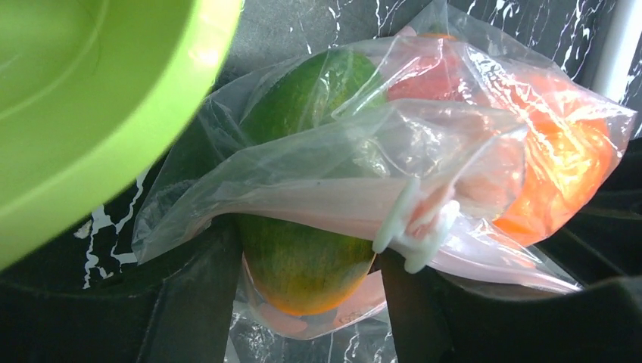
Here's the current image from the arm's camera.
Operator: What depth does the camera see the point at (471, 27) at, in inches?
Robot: 8in
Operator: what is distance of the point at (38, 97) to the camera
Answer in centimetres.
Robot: 10cm
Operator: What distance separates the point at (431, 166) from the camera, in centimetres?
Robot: 10cm
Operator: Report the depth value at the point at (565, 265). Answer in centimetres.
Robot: 19cm
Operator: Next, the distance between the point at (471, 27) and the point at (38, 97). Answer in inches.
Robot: 9in
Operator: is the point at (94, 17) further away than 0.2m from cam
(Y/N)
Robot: N
